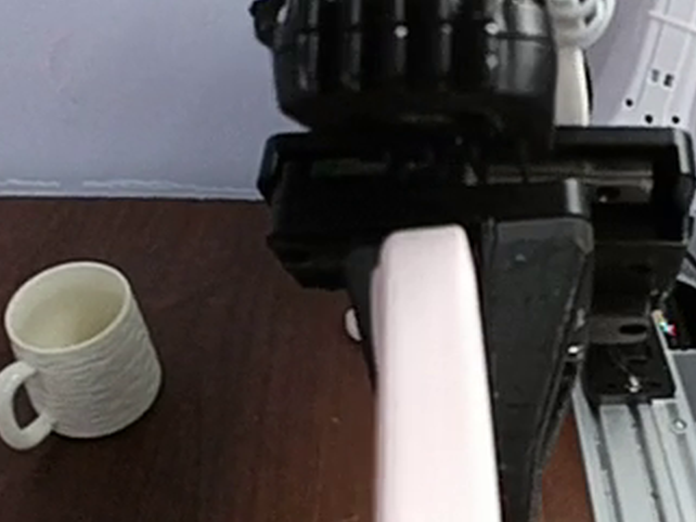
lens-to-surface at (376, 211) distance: 156 millimeters
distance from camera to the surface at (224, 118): 731 millimeters
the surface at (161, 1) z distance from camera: 657 millimeters
